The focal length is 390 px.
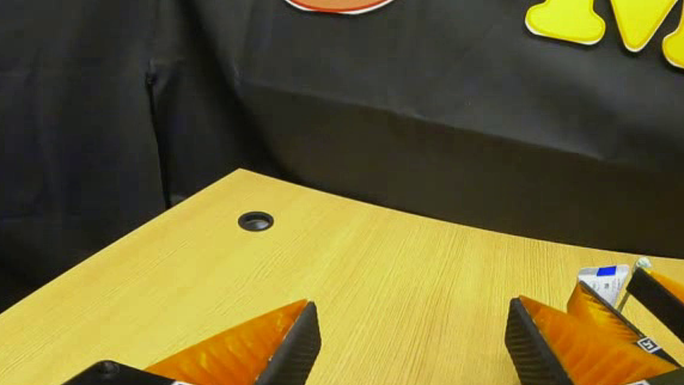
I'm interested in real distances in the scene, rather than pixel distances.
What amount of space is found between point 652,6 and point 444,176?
0.463 meters

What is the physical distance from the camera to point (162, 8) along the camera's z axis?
0.636 meters

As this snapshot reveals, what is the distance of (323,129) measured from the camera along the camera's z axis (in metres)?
0.667

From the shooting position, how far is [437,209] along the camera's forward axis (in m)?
0.634

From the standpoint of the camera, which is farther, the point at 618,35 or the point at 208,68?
the point at 208,68

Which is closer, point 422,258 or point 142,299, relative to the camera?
point 142,299

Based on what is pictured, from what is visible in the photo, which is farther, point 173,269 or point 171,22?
point 171,22

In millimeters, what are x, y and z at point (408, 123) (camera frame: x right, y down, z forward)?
(105, -125, 595)

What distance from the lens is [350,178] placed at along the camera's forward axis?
2.245 feet

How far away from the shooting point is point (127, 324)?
0.339 metres

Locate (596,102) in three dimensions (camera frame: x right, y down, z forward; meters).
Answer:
(0.370, -0.146, 0.456)

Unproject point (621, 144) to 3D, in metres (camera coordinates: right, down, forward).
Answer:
(0.416, -0.074, 0.459)

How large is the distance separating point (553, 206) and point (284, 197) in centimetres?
44.9

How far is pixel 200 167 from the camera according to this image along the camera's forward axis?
2.552ft

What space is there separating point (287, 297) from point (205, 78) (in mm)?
519

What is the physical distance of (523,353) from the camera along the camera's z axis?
0.119m

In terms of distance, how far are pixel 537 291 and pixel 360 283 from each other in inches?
9.18

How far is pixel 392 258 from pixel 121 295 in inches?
14.02

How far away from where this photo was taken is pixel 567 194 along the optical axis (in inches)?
20.80

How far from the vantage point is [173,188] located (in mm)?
795

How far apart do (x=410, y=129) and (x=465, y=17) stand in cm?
22.3
